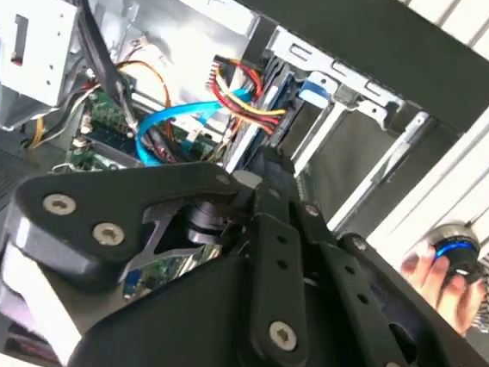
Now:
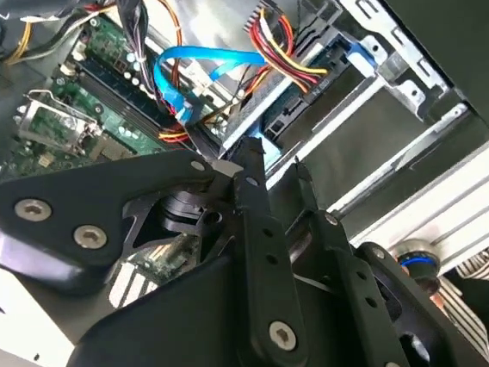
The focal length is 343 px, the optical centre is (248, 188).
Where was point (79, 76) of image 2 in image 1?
[91, 144]
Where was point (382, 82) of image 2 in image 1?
[342, 106]
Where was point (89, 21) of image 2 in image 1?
[88, 97]
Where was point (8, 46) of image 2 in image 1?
[30, 132]
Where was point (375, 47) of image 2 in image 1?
[323, 80]
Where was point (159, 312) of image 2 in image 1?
on the gripper
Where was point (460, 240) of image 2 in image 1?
out of view
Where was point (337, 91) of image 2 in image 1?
[302, 124]
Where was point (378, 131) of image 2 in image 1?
[366, 139]
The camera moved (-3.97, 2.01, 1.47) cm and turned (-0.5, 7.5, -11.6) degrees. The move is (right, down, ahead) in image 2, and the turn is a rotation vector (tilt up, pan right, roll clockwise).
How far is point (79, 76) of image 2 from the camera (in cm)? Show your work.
Match in image 1: (91, 144)
Lens distortion: small
With the camera's turn undone = (91, 144) rotated by (0.5, -7.5, 11.6) degrees = (47, 100)
Shift in x = 47 - 79 = -32 px
Pixels from centre = 47 - 248 = -201 px
Depth = (focal length * move right - pixels from centre * move ahead) / shift = (343 * (-3.97) - (-201) * 1.47) / (-32) = (-1361.71 - (-295.47)) / (-32) = -1066.24 / (-32) = 33.3 cm
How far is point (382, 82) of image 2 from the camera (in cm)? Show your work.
Match in image 1: (342, 106)
Lens distortion: small
With the camera's turn undone = (342, 106) rotated by (0.5, -7.5, 11.6) degrees = (310, 121)
Shift in x = 310 - 382 = -72 px
Pixels from centre = 310 - 248 = 62 px
Depth = (focal length * move right - pixels from centre * move ahead) / shift = (343 * (-3.97) - 62 * 1.47) / (-72) = (-1361.71 - 91.14) / (-72) = -1452.85 / (-72) = 20.2 cm
